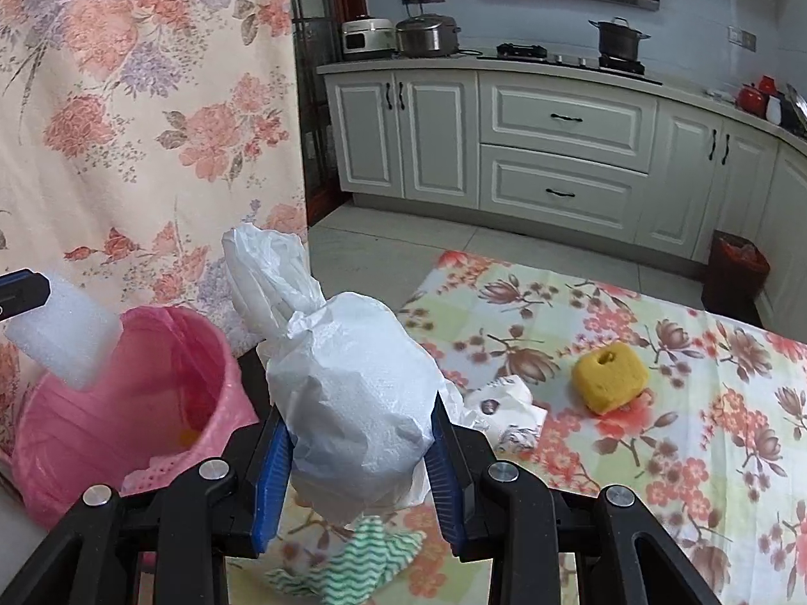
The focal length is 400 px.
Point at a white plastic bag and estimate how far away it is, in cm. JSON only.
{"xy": [352, 387], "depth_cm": 9.9}
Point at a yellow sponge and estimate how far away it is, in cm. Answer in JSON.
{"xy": [608, 375], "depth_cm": 29.0}
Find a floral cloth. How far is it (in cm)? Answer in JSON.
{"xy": [68, 63], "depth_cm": 28.1}
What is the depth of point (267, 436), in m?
0.093
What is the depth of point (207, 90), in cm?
46.5
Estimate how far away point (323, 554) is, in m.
0.242
